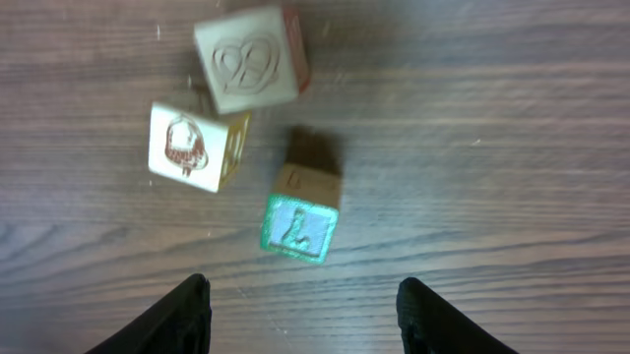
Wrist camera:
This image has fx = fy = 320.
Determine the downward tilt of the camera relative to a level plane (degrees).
63 degrees.

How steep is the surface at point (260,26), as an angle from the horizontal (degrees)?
3 degrees.

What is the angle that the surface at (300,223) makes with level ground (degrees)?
4 degrees.

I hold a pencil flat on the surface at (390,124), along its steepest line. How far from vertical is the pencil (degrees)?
90 degrees.

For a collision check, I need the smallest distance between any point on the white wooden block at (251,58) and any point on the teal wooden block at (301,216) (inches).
1.3 inches.

